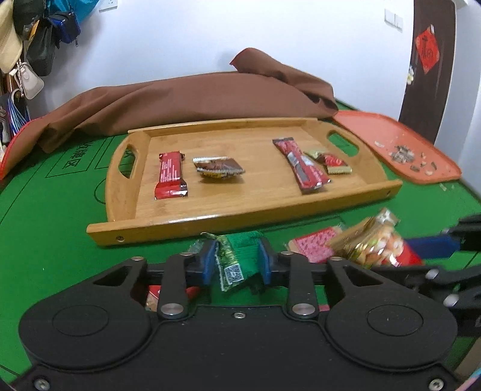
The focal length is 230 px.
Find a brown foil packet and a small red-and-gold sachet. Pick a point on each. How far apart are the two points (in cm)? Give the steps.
Brown foil packet: pixel (218, 167), depth ~ 26.0 cm
Small red-and-gold sachet: pixel (331, 162), depth ~ 29.6 cm
Offset in the image plane ~ 15.4 cm
Depth offset = 29.6 - 26.0 = 3.6 cm
Straight-line distance = sqrt(offset in the image plane**2 + depth offset**2) = sqrt(15.4**2 + 3.6**2) = 15.8 cm
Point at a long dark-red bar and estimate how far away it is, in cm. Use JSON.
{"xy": [302, 167], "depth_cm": 27.9}
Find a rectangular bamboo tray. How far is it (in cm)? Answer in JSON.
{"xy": [249, 221], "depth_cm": 21.3}
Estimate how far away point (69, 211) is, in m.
0.228
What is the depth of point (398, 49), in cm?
91.6
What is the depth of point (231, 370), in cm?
3.8
